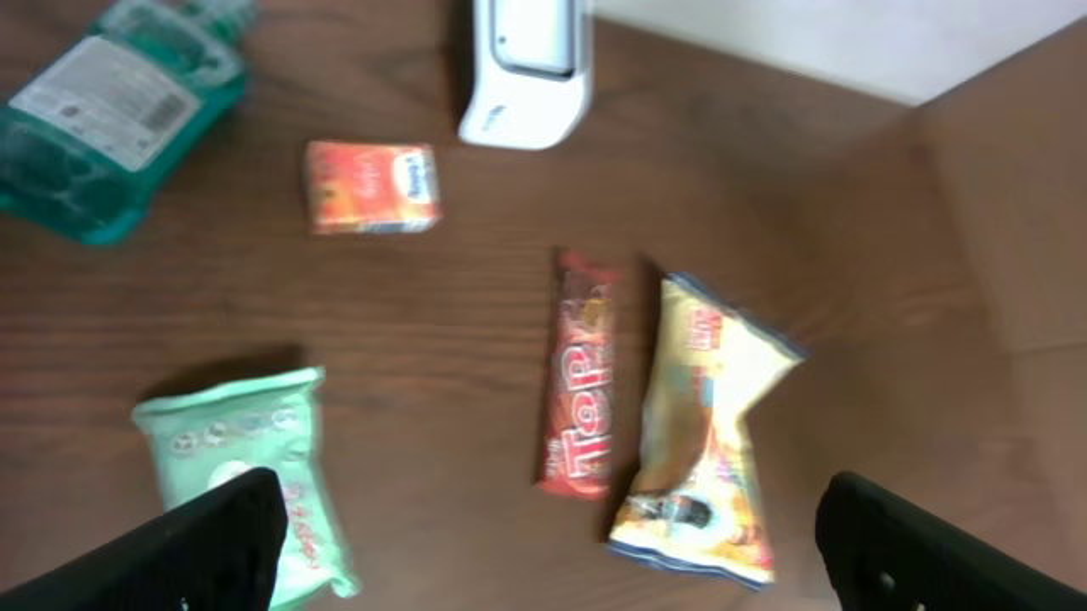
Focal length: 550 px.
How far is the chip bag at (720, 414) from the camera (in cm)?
42.1
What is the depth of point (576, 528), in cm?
39.3
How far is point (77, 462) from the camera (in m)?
0.266
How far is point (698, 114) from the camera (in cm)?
59.6
